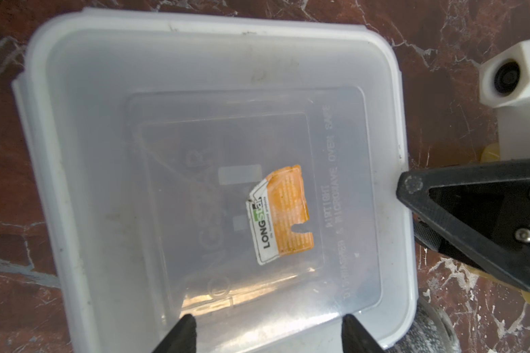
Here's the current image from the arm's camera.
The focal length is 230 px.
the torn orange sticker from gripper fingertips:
57 mm.
